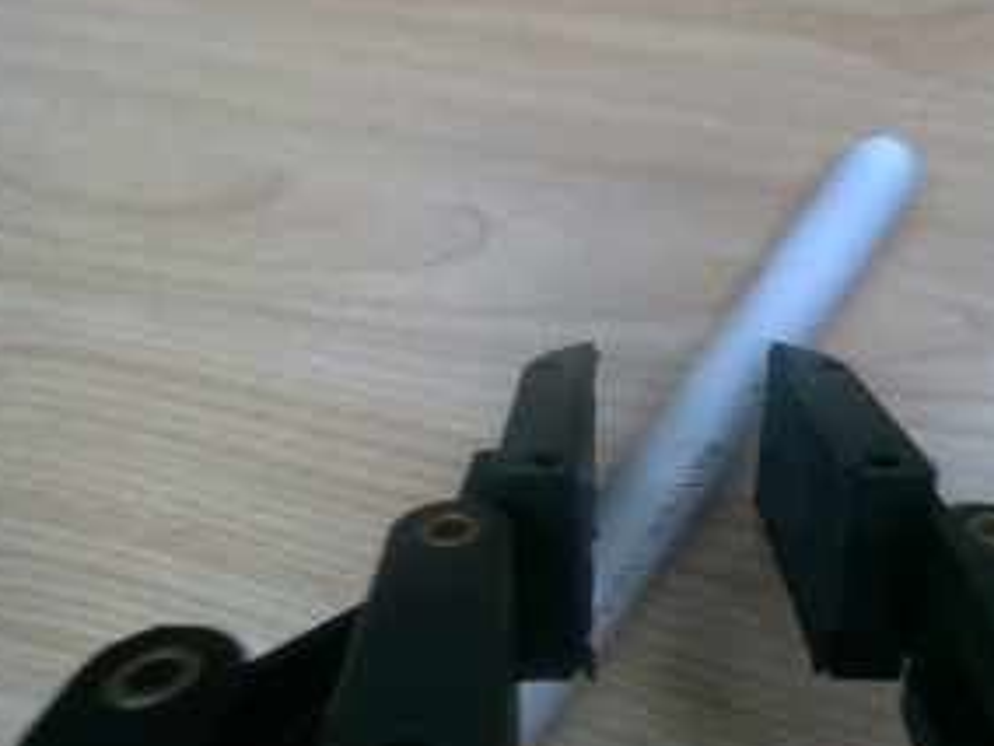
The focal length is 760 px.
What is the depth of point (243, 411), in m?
0.128
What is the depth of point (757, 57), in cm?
14.0
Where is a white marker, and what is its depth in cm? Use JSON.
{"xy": [659, 488], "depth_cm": 10.9}
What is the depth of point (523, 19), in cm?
14.9
